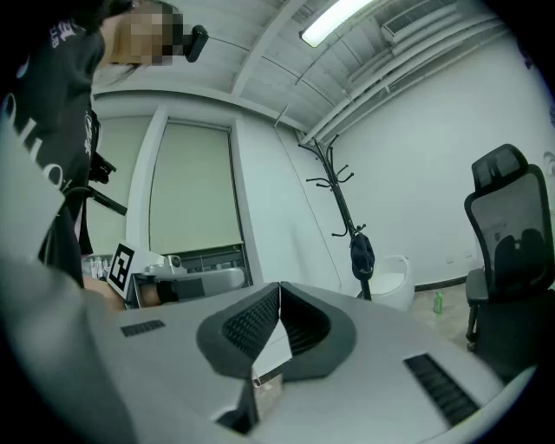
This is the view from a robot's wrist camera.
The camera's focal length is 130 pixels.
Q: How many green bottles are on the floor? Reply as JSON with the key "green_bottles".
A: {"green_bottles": 1}
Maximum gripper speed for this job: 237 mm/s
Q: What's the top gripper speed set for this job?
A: 237 mm/s
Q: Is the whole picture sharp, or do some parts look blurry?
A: Some parts look blurry, especially close to the camera around the edges.
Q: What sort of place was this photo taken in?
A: It looks like an indoor office or workroom with white walls and exposed pipes on the ceiling.
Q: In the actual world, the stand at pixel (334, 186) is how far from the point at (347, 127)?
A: 1.66 meters
